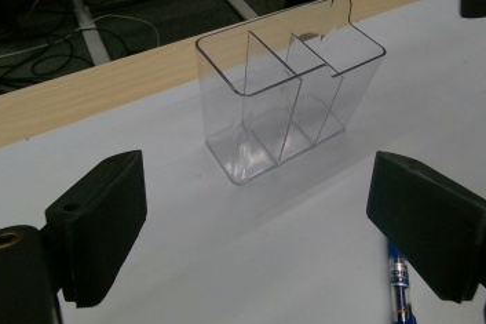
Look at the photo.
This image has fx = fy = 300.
(1) Grasp planning: width of the organiser at x=249, y=57? Reply in plain English.
Solution: 14.1 centimeters
